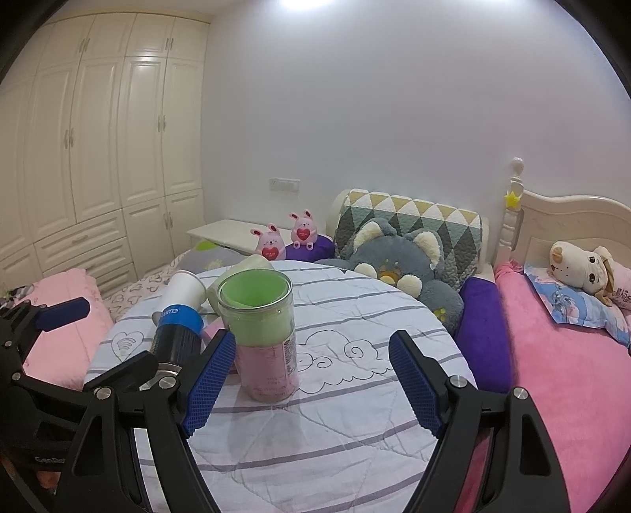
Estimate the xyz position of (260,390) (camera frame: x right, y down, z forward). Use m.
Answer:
(-0.052, 0.123, 0.224)

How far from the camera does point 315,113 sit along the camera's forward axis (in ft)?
3.814

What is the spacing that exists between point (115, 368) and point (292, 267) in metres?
0.450

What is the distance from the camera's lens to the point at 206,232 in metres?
1.576

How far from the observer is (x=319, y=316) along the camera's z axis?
0.378 meters

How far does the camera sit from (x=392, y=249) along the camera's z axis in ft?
2.916

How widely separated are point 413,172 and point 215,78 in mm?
1721

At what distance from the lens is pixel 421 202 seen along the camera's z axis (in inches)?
39.99

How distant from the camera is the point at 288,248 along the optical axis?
1006 millimetres

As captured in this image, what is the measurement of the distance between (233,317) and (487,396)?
0.176 meters

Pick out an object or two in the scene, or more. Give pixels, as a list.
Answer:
- pink bed (572, 375)

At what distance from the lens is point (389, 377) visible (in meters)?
0.262

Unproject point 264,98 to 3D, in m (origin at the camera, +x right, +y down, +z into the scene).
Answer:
(-0.308, -1.130, 1.284)

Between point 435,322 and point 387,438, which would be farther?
point 435,322

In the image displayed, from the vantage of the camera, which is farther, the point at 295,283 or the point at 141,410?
the point at 295,283

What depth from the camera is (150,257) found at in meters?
1.683

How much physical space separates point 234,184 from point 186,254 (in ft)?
2.269

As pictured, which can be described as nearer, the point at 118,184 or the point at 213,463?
the point at 213,463
